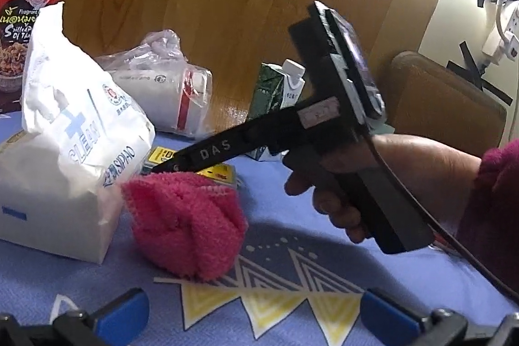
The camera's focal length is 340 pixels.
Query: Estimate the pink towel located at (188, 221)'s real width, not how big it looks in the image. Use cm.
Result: 6.3 cm
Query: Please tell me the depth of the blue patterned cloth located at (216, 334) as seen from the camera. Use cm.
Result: 16.5 cm
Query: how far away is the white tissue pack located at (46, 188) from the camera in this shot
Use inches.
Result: 5.7 in
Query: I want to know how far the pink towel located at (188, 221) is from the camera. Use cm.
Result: 17.4 cm
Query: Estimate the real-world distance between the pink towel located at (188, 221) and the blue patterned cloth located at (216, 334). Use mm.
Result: 60 mm
